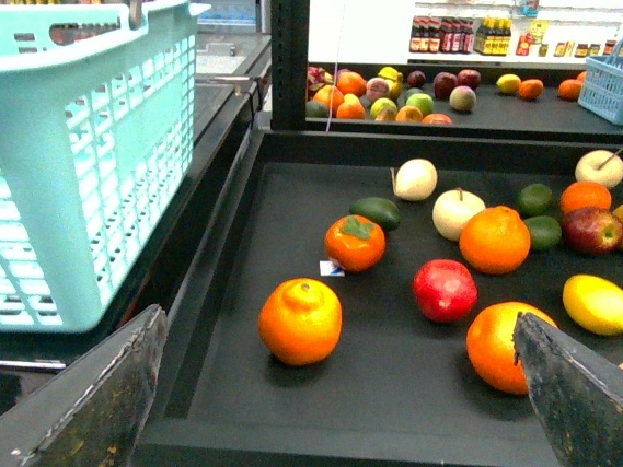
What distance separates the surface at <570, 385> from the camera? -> The surface at <570, 385> is at a depth of 83 mm.
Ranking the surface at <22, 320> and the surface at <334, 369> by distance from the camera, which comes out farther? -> Looking at the surface at <22, 320> and the surface at <334, 369>, the one further back is the surface at <334, 369>.
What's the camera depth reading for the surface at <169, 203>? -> The surface at <169, 203> has a depth from the camera of 516 mm.
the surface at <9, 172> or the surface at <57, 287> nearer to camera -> Of the surface at <9, 172> and the surface at <57, 287>, the shallower in depth is the surface at <9, 172>.
